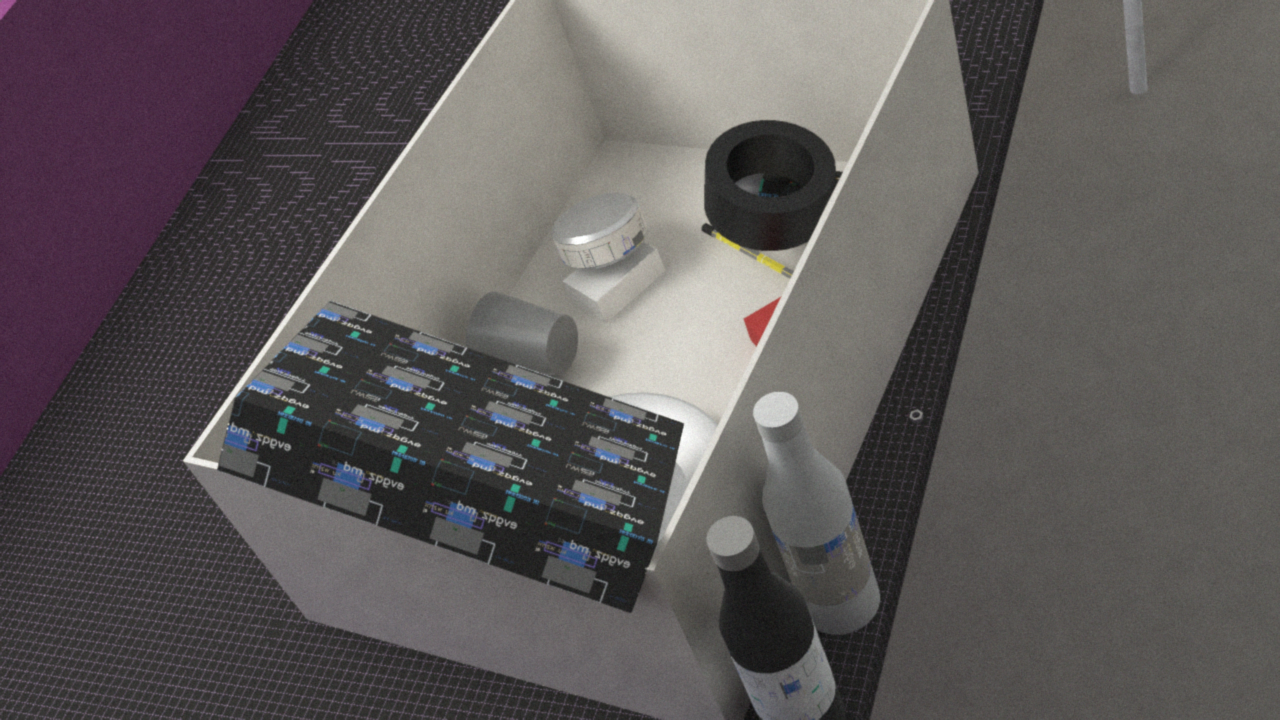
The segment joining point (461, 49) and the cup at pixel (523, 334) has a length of 0.56 m.
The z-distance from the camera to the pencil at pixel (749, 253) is 1.49 m.
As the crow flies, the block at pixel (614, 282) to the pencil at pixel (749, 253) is 0.13 m.
